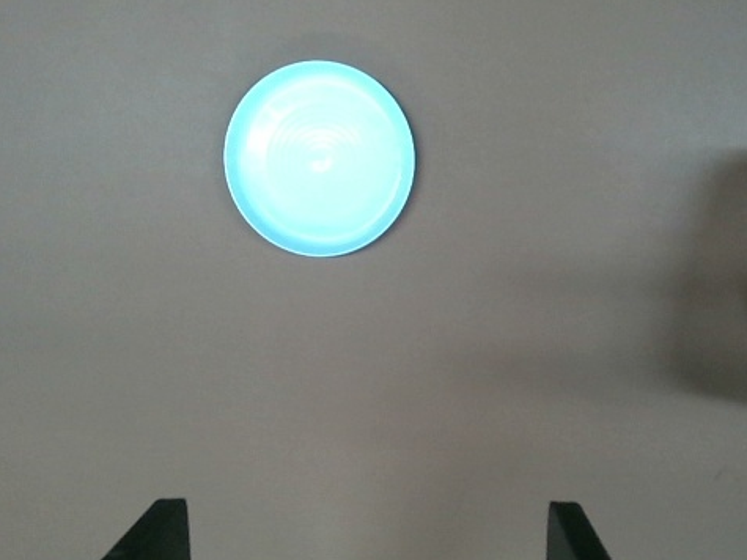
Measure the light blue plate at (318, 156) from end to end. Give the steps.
Actual size: about 18.3 cm
Endpoints: (319, 62), (319, 255)
Apparent size = 255 - 62 = 193 px
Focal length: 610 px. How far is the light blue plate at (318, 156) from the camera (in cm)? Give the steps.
Depth = focal length * actual size / apparent size = 610 * 18.3 / 193 = 57.8 cm
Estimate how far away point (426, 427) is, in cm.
65.6
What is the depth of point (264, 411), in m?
0.66
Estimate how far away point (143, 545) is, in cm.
12.6
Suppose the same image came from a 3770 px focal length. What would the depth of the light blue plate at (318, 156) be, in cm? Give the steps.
Depth = focal length * actual size / apparent size = 3770 * 18.3 / 193 = 357.5 cm
